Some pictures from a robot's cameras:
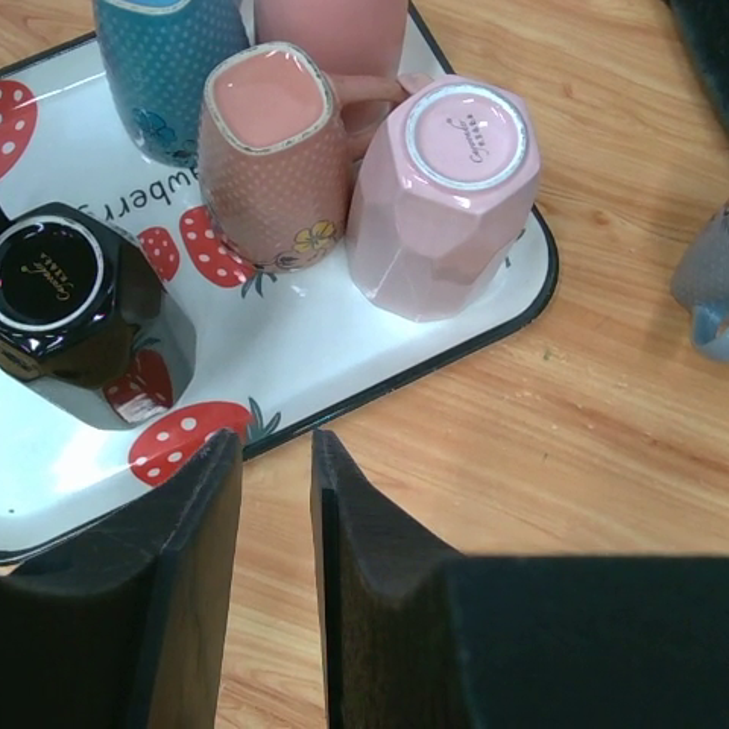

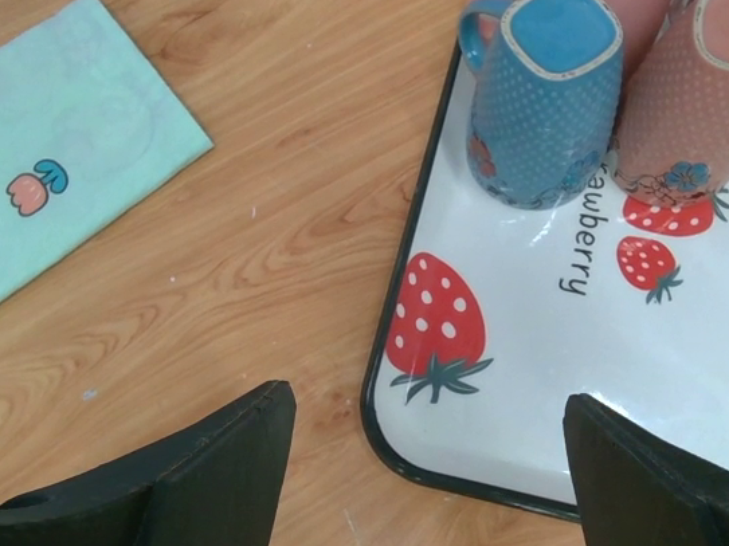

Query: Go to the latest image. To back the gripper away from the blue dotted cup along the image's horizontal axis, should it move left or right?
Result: Left
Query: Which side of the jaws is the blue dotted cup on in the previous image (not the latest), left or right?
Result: Left
